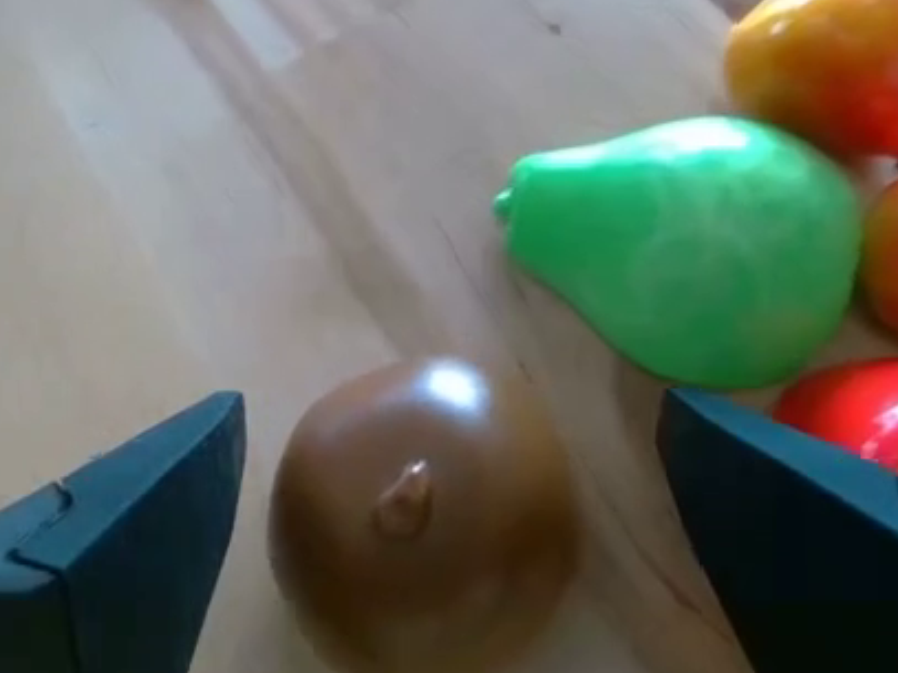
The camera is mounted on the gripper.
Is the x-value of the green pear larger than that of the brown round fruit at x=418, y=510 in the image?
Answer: yes
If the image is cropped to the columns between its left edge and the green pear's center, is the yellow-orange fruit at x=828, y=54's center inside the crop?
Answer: no
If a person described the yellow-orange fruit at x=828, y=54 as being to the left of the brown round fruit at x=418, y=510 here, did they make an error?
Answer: yes
